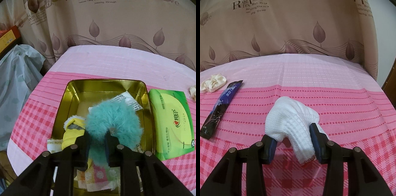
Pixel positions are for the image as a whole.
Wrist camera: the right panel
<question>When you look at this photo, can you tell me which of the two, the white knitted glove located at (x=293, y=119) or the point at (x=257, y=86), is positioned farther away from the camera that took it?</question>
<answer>the point at (x=257, y=86)</answer>
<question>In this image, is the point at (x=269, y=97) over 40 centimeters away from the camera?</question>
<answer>no</answer>
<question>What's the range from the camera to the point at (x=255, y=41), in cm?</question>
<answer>29.0 centimeters</answer>
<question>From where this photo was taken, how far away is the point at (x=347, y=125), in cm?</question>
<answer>13.8 centimeters</answer>
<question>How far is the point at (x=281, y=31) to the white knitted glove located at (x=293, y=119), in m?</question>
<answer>0.331 meters</answer>
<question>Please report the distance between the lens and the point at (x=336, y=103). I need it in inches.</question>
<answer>6.8 inches</answer>
